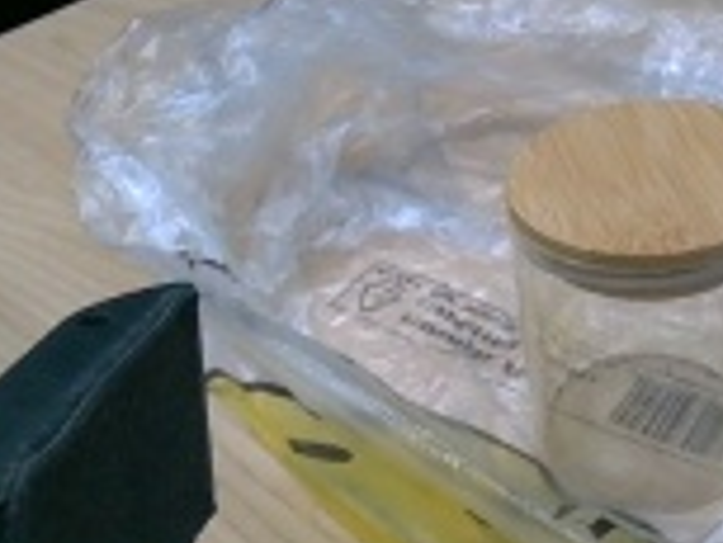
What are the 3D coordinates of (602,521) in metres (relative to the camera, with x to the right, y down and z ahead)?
(0.062, 0.064, 0.258)

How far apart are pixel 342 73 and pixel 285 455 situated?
16.6cm

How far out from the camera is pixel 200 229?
0.315 metres

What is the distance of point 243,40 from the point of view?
36.7cm

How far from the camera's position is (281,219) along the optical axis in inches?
14.04

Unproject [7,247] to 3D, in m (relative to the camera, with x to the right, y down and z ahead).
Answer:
(-0.139, -0.009, 0.431)

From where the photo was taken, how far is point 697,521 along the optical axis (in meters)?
0.258

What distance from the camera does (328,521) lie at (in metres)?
0.286

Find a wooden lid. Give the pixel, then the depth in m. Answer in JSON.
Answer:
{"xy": [649, 191], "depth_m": 0.227}

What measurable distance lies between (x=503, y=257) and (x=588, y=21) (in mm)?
88

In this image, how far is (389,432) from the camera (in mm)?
228

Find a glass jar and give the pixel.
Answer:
(649, 313)

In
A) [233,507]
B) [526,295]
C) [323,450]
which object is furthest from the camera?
[233,507]

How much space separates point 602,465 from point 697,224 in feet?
0.241

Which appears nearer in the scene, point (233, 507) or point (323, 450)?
point (323, 450)

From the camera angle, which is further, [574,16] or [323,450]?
[574,16]

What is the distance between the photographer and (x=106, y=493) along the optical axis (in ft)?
0.261

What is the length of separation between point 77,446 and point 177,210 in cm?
24.8

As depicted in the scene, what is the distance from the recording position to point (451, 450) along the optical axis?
8.64 inches
